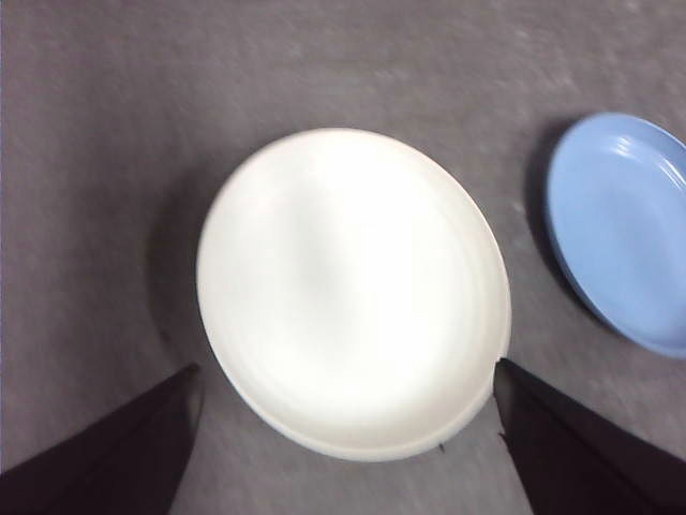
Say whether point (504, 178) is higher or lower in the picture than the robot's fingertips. Higher.
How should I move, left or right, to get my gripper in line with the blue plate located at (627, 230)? Right.
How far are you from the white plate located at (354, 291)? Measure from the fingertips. 20.0 centimetres.
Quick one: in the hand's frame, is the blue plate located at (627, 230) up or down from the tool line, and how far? 5.1 centimetres down.
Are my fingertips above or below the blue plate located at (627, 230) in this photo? Below.
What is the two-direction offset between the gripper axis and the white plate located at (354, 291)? 0.1 centimetres to the right, 6.3 centimetres down.
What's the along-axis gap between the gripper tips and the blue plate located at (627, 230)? 28.8 centimetres.
